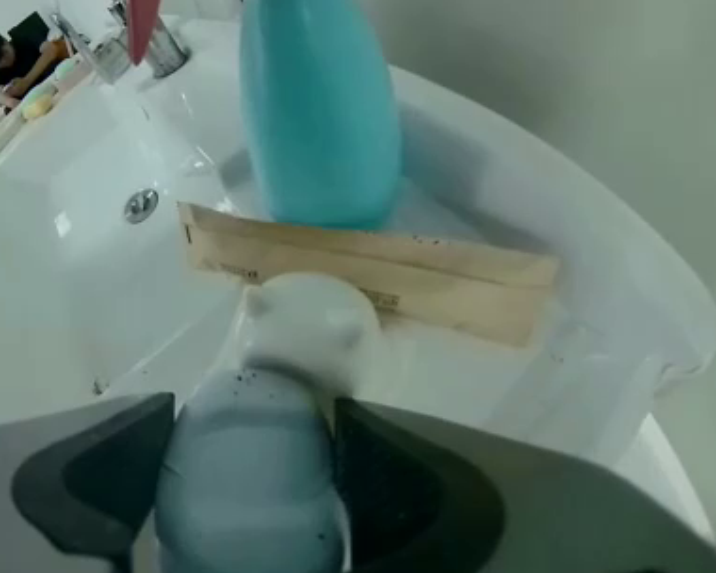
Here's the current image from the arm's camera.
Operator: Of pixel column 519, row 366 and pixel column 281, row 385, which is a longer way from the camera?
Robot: pixel column 519, row 366
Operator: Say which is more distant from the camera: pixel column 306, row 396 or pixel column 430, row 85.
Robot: pixel column 430, row 85
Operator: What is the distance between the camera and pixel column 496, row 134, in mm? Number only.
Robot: 129
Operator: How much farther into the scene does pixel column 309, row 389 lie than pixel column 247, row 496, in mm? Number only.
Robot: 30
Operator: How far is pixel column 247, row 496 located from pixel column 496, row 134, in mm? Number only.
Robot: 174
